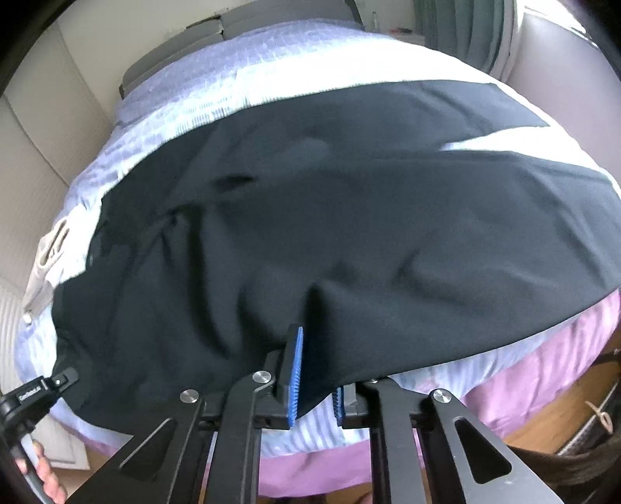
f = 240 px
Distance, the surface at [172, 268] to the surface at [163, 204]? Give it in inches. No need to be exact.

4 in

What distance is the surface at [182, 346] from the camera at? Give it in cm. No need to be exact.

15 cm

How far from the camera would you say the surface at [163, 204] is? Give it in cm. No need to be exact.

24 cm

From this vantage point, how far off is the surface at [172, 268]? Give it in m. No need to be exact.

0.19 m

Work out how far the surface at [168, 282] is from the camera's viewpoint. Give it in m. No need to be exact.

0.18 m

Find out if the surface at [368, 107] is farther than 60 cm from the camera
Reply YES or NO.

NO

